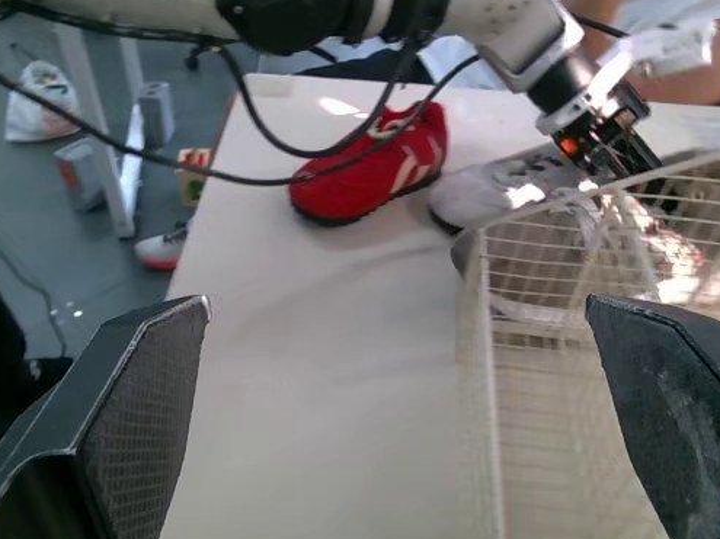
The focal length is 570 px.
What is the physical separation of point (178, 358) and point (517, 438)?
29.6cm

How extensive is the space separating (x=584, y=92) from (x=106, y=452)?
1.266ft

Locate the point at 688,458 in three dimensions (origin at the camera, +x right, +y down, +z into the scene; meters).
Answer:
(0.042, 0.024, 0.070)

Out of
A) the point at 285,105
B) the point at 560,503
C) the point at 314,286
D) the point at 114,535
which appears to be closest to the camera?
the point at 114,535

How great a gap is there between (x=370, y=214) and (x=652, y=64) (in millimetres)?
235

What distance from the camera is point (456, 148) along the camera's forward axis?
0.574 metres

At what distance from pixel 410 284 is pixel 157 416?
36.3cm

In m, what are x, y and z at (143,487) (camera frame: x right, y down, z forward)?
(-0.028, 0.028, 0.072)

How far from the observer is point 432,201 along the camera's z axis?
0.473 metres

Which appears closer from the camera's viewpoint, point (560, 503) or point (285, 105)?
point (560, 503)

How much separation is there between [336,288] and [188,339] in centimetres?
33.4

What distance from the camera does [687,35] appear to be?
0.359 metres

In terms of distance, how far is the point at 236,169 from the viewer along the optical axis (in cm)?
53.0

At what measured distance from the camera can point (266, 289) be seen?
1.388ft

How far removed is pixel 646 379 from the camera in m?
0.081

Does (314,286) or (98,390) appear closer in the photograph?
(98,390)

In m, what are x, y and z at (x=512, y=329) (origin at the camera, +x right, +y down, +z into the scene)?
(0.099, 0.039, 0.367)

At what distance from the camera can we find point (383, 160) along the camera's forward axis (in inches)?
18.63

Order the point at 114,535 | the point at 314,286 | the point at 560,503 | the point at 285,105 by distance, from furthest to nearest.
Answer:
the point at 285,105 → the point at 314,286 → the point at 560,503 → the point at 114,535

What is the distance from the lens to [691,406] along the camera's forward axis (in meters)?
0.070

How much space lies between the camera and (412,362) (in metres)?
0.380

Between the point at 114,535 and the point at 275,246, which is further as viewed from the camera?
the point at 275,246

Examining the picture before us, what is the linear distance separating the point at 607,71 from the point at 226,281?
30.2 cm
